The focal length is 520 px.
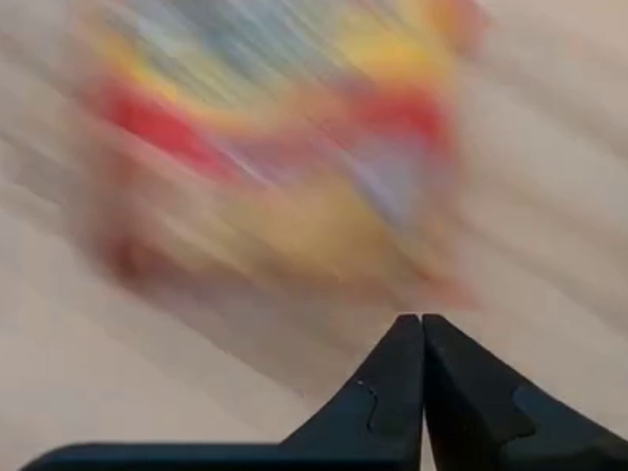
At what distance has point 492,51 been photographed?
0.635ft

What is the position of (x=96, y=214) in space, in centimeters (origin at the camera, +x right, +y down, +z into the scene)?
(-8.3, -0.8, 21.1)

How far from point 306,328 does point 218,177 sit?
0.07 m

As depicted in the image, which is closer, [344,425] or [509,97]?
[344,425]

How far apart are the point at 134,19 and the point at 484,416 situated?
20.6 cm

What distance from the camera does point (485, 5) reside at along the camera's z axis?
19.5cm

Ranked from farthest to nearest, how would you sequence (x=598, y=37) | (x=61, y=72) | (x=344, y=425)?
(x=61, y=72)
(x=598, y=37)
(x=344, y=425)

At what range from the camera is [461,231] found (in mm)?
192

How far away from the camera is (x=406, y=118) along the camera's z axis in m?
0.20

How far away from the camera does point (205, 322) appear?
0.668ft

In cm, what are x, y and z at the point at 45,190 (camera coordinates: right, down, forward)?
(-10.3, -1.7, 21.5)

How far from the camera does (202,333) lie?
203mm

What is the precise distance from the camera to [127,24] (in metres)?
0.21

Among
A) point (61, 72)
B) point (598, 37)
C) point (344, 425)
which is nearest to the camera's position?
point (344, 425)

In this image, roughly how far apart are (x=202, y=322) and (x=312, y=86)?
100mm

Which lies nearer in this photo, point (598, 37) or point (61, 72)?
point (598, 37)

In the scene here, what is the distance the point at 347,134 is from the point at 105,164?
95 mm

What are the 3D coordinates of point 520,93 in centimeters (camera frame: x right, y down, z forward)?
(7.9, -5.5, 19.1)

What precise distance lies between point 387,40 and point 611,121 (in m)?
0.09

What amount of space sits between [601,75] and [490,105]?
0.04m

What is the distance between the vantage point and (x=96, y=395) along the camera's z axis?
0.21m

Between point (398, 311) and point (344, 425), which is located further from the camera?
point (398, 311)

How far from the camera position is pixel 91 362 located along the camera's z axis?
209mm
